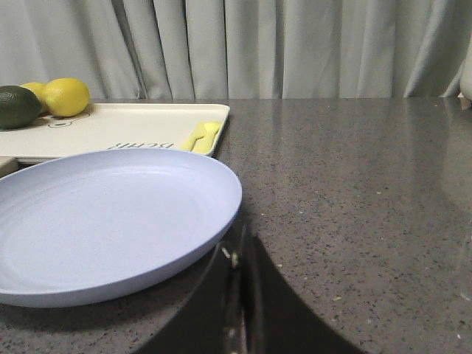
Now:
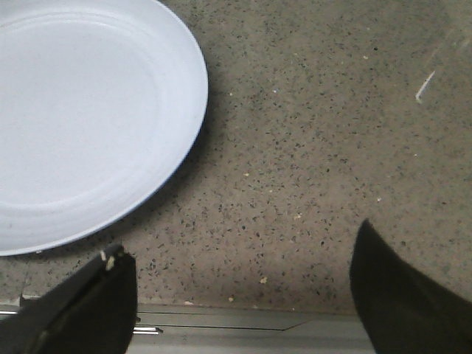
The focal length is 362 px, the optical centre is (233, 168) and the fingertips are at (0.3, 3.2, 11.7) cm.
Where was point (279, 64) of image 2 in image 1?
[303, 197]
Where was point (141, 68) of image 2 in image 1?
[187, 200]
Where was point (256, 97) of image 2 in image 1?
[284, 216]
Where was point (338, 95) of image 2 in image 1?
[360, 214]
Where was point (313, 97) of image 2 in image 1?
[336, 216]
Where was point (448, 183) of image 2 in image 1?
out of view
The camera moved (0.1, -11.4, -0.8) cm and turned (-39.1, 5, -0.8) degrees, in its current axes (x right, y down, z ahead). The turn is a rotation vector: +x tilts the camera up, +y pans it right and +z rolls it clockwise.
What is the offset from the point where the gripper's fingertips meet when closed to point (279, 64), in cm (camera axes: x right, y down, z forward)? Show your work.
Same point in image 1: (303, 197)
Lens distortion: small
Without the rotation = (303, 197) rotated by (39.1, -5, 0.8) degrees = (282, -78)
Shift in y = -78 - 64 = -142 px
Pixels from centre = -78 - 168 = -246 px
Depth = (focal length * move down - pixels from centre * move ahead) / shift = (362 * (-11.4) - (-246) * (-0.8)) / (-142) = (-4126.8 - 196.8) / (-142) = -4323.6 / (-142) = 30.4 cm
Right of the camera = (x - centre x) * depth / focal length = (279 - 233) * 30.4 / 362 = 3.9 cm
Down from the camera = (y - centre y) * depth / focal length = (64 - 168) * 30.4 / 362 = -8.7 cm
From the fingertips = (right, down, depth) - fingertips = (3.9, -8.7, 30.4) - (0.3, 3.2, 11.7) = (3.6, -11.9, 18.7) cm
Would closing now pinch that exact spot? no
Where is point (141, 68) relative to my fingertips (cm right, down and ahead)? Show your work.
Same point in image 1: (187, 200)
Lens distortion: small
Without the rotation = (187, 200) rotated by (39.1, -5, 0.8) degrees = (142, -80)
Shift in y = -80 - 68 = -148 px
Pixels from centre = -80 - 168 = -248 px
Depth = (focal length * move down - pixels from centre * move ahead) / shift = (362 * (-11.4) - (-248) * (-0.8)) / (-148) = (-4126.8 - 198.4) / (-148) = -4325.2 / (-148) = 29.2 cm
Right of the camera = (x - centre x) * depth / focal length = (141 - 233) * 29.2 / 362 = -7.4 cm
Down from the camera = (y - centre y) * depth / focal length = (68 - 168) * 29.2 / 362 = -8.1 cm
From the fingertips = (right, down, depth) - fingertips = (-7.4, -8.1, 29.2) - (0.3, 3.2, 11.7) = (-7.7, -11.3, 17.5) cm
Would closing now pinch that exact spot? no
